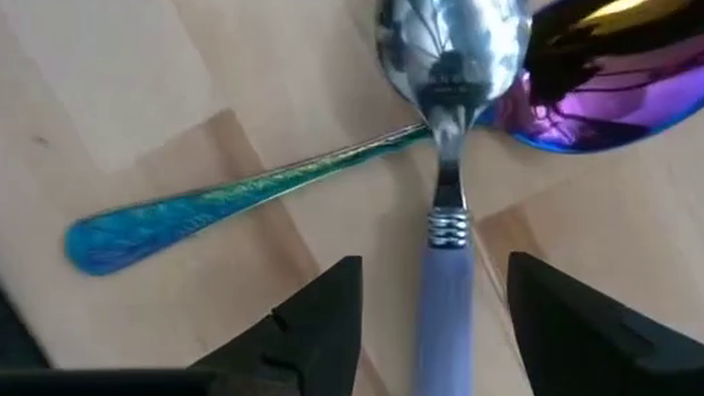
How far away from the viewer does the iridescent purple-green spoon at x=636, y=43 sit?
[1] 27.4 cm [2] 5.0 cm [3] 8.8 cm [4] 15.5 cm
[3]
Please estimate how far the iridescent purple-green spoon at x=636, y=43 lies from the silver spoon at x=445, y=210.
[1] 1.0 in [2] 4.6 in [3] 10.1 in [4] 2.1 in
[4]
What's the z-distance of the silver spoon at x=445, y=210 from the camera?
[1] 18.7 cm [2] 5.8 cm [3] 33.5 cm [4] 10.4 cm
[4]
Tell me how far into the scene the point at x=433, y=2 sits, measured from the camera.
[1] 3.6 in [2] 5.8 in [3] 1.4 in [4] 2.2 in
[1]
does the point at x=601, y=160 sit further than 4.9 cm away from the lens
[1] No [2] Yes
[2]
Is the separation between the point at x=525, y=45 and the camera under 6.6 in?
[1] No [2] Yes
[2]
